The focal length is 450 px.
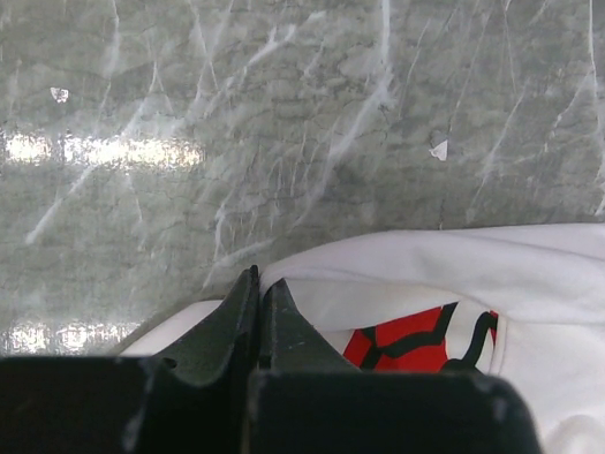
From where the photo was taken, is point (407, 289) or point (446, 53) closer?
point (407, 289)

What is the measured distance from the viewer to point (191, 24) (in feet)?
0.645

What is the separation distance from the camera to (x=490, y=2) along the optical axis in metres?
0.221

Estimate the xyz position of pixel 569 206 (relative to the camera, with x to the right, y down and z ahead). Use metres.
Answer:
(0.140, -0.011, 0.240)

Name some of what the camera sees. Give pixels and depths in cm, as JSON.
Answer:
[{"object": "glossy veined grey marble table", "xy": [263, 88], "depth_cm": 20.5}]

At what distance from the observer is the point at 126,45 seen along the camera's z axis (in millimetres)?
193

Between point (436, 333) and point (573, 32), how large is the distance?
0.166 meters

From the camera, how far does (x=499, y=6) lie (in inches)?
8.73

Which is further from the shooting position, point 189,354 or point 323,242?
point 323,242

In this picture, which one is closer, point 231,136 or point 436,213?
point 231,136

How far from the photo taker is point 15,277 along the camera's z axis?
0.635ft

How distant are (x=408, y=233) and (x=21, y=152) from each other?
0.170m

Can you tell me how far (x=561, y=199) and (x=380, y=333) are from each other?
0.123 meters

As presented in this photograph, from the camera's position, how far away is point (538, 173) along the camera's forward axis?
0.769 ft

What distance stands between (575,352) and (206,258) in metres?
0.190

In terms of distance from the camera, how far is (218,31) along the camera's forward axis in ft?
0.653

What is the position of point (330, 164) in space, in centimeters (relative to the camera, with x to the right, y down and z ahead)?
(1.3, -3.0, 21.4)

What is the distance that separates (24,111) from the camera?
0.616 ft
